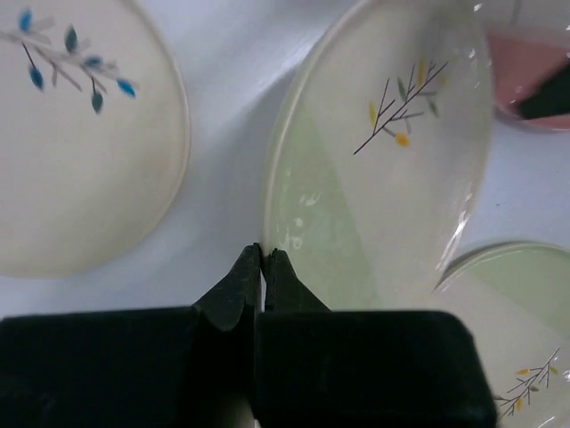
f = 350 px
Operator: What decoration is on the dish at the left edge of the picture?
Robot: A sprig with blue leaves
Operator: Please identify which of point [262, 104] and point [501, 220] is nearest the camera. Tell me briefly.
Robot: Should be point [262, 104].
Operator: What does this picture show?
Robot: A dark gripper holds the edge of a cream and pale green plate with a leafy sprig design, with other similar dishes lying on a pale surface around it.
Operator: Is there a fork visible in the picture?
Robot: No, there is no fork in view.
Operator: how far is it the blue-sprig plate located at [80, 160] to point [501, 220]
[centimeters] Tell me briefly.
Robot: roughly 32.0 cm
